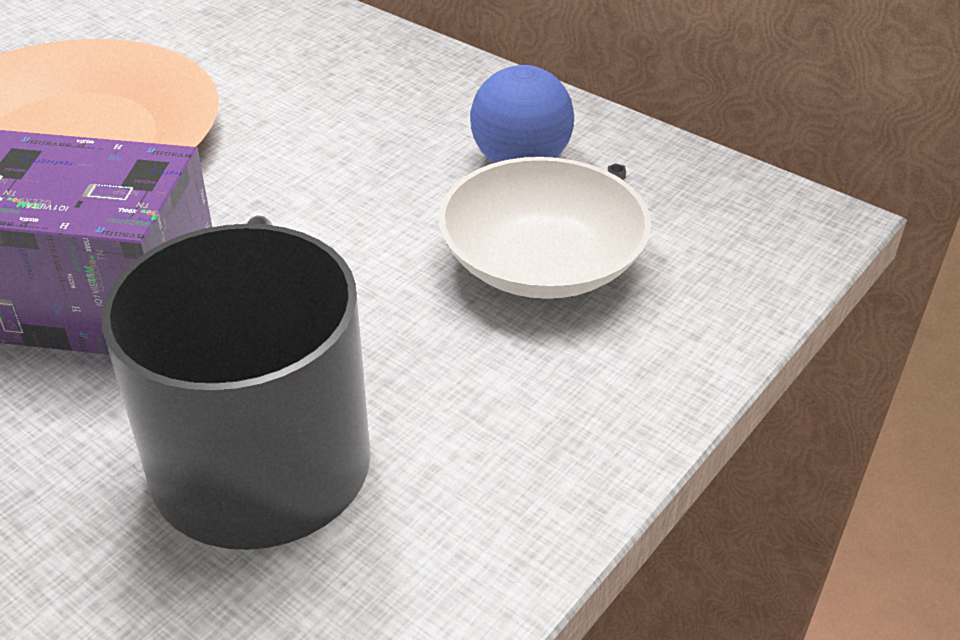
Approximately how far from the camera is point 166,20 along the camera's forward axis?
75.0 centimetres

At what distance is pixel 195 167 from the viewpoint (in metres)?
0.52

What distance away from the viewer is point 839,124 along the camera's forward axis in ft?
2.17

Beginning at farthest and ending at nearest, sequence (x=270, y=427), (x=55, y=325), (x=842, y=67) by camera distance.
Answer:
(x=842, y=67), (x=55, y=325), (x=270, y=427)

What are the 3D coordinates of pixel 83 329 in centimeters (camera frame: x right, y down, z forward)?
(-17.7, 0.4, 50.2)

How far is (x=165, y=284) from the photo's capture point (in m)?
0.44

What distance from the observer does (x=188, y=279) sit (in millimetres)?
446

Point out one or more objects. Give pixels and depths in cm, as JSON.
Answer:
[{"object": "ball", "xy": [521, 115], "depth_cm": 58.2}, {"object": "bowl", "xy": [544, 226], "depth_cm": 58.0}]

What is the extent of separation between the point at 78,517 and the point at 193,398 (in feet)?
0.34

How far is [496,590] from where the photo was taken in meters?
0.42

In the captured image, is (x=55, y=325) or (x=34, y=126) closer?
(x=55, y=325)

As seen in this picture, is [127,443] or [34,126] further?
[34,126]

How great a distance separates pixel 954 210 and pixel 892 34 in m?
0.11

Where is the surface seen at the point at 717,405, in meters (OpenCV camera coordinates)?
(0.104, 0.037, 0.492)

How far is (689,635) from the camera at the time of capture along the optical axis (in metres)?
1.05

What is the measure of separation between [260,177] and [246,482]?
253mm

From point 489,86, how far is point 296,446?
0.26 meters

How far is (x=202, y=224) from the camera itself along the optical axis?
532 millimetres
